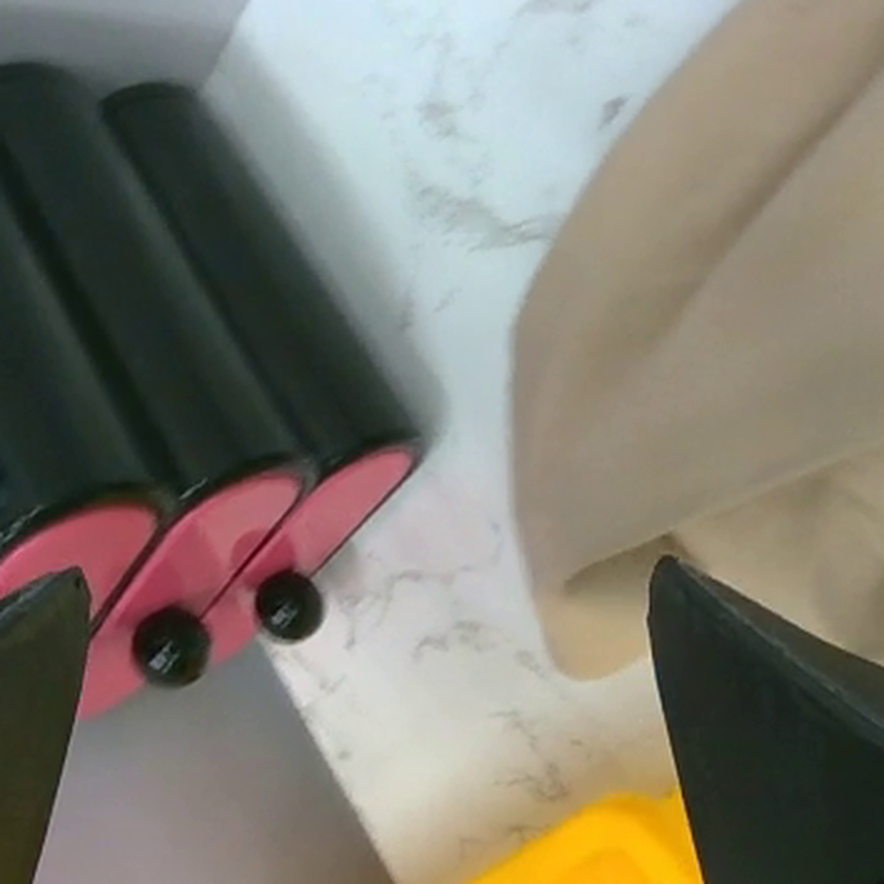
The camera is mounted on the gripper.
What distance along the pointing axis separates the jaws from the wrinkled tan cloth at 875,478, in centimetres? Answer in a sentence.
Moving straight along its axis, the tool tip reaches the level of the wrinkled tan cloth at 875,478 after 7.6 centimetres.
Could you tell me how far to the left or right the wrinkled tan cloth at 875,478 is from the fingers, in centimetres? Answer in a sentence.
The side-to-side move that centers the gripper on the wrinkled tan cloth at 875,478 is 13.0 centimetres right.
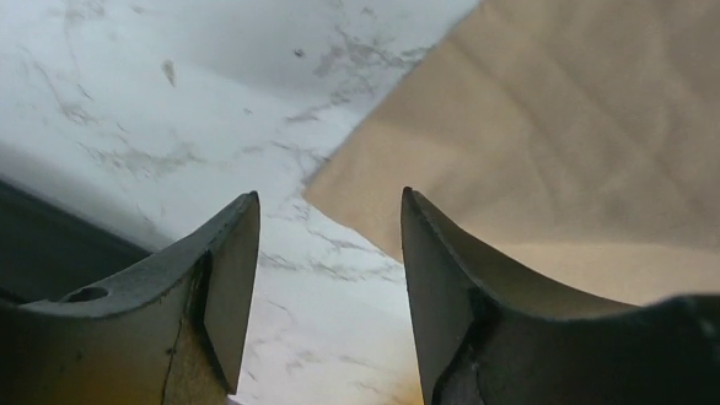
What distance along the pointing axis separates the jaws from the tan cloth at 557,124, in centimetres? Answer in a sentence.
Moving straight along its axis, the tool tip reaches the level of the tan cloth at 557,124 after 2.4 centimetres.
Could you tell me how far to the left or right the tan cloth at 557,124 is from the fingers, in centimetres? Answer in a sentence.
The side-to-side move that centers the gripper on the tan cloth at 557,124 is 7.5 centimetres right.
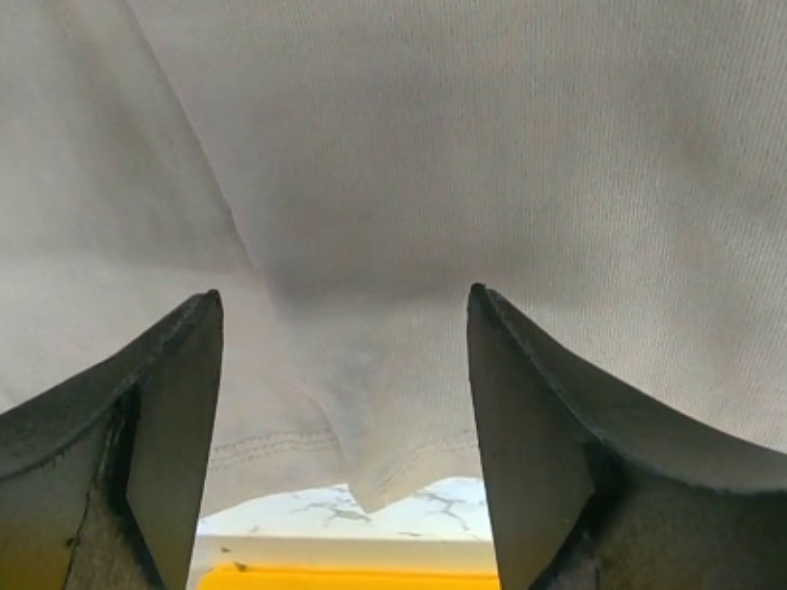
What distance along the pointing axis separates the jaws from the wrinkled tan cloth at 328,35, in centimetres? Answer in a sentence.
Moving straight along its axis, the tool tip reaches the level of the wrinkled tan cloth at 328,35 after 2.1 centimetres.
Could you tell me how far to the left or right the wrinkled tan cloth at 328,35 is from the fingers, in centimetres? Answer in a sentence.
The side-to-side move that centers the gripper on the wrinkled tan cloth at 328,35 is 0.2 centimetres left.
